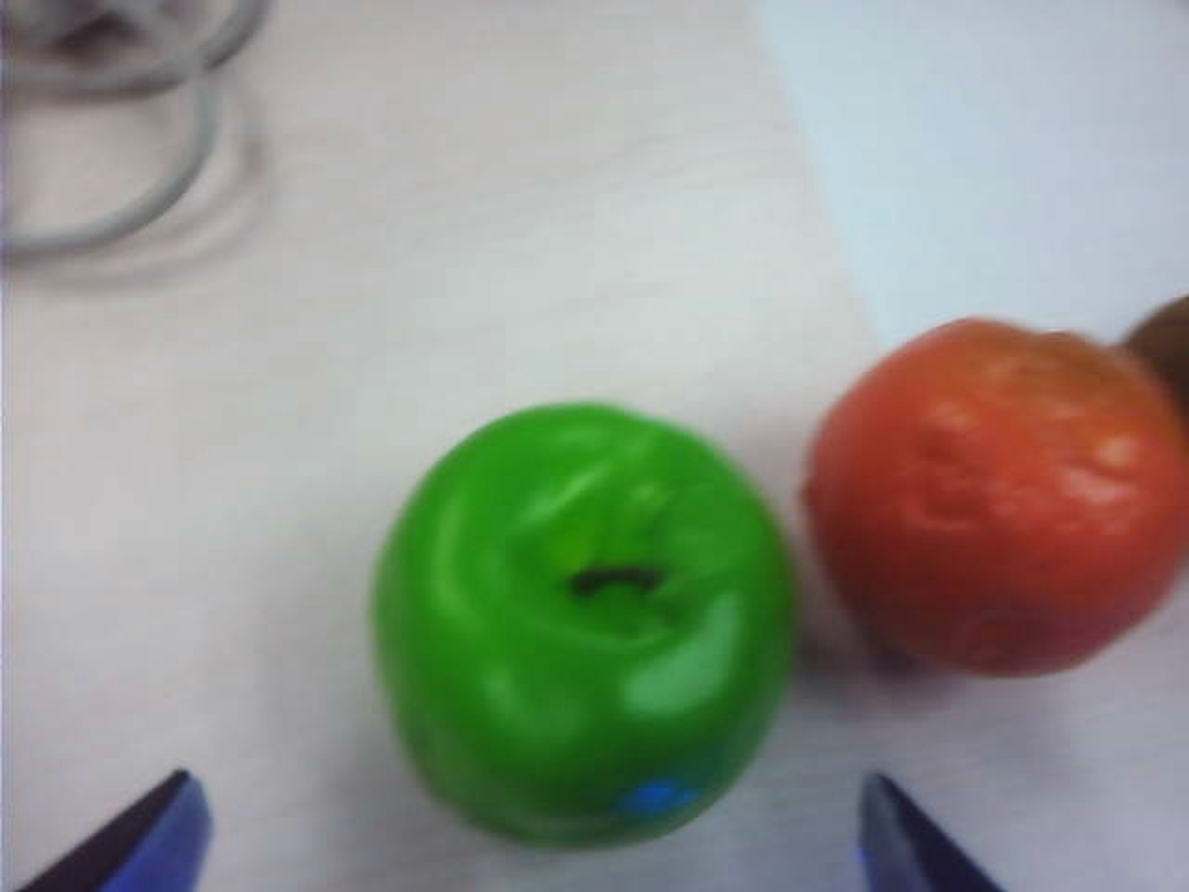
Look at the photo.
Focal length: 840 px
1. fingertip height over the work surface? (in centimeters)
The tips are 9.6 cm up.
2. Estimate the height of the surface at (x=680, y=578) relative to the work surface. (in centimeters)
It's 6.8 cm up.
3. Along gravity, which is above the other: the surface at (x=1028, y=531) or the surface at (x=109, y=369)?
The surface at (x=1028, y=531) is higher.
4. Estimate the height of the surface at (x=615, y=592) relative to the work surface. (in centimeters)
Its height is 6.7 cm.
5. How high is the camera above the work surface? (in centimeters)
It's 19.8 cm up.
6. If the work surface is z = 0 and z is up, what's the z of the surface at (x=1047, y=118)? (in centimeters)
It's 0.0 cm up.
